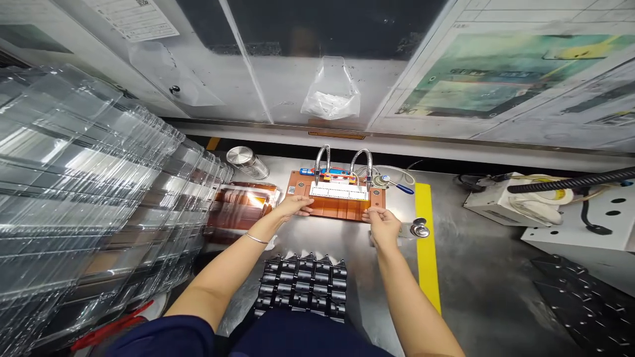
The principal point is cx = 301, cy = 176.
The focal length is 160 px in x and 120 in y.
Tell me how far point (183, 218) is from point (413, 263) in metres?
0.69

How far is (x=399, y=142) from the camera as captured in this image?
1.438ft

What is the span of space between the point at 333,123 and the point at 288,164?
0.34 metres

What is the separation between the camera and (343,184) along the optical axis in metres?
0.47

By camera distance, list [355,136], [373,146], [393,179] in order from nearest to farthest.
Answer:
[355,136]
[373,146]
[393,179]

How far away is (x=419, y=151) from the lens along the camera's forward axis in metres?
0.47

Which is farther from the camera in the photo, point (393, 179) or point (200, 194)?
point (393, 179)

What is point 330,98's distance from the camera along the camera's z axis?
0.841 feet

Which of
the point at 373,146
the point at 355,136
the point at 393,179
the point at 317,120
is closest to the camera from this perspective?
the point at 317,120

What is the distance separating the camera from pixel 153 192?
314mm

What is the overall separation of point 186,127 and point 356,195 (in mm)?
569

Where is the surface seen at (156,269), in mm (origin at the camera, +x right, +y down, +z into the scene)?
(-330, 282, 355)

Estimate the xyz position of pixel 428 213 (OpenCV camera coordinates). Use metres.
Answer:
(0.434, 0.167, 0.530)

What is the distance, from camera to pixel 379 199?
0.47 m

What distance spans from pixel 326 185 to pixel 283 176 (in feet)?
0.80

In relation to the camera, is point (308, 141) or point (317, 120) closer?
point (317, 120)

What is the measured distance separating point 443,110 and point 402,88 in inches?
4.04

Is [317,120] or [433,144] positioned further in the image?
[433,144]

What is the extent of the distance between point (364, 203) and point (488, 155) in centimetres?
41.5

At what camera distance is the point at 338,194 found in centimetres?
45.2

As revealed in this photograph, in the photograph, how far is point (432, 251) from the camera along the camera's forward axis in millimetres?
481

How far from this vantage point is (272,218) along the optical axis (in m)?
0.36

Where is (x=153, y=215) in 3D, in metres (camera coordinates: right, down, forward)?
(-0.306, 0.109, 0.323)
